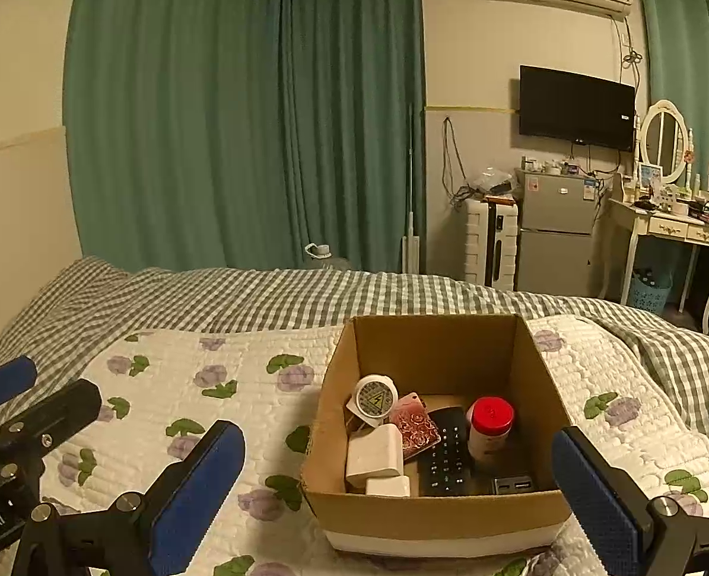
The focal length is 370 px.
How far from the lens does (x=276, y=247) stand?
2.29 meters

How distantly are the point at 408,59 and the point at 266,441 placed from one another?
2249mm

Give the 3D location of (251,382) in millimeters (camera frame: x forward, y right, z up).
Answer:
(450, -135, -119)

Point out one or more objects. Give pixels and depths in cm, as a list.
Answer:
- bottle (492, 428): 26.8 cm
- charger block (373, 455): 30.3 cm
- cardboard box (435, 508): 18.4 cm
- black remote (450, 455): 30.5 cm

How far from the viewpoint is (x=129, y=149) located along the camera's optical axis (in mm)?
1125

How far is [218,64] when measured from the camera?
59.02 inches

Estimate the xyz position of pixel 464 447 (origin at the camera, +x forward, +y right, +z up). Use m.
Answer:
(0.307, 0.101, -0.148)

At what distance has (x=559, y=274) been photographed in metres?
1.74

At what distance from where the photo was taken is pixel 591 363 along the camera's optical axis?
0.38 meters

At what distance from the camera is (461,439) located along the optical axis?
1.043ft

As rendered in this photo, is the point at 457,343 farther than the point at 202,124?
No

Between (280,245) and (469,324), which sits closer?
(469,324)

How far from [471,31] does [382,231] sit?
1.44 meters

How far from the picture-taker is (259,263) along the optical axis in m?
2.11

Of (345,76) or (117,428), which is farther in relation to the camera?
(345,76)

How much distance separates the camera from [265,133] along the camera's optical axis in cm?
206.8

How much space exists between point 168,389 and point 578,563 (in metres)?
0.49

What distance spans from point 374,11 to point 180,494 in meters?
2.55
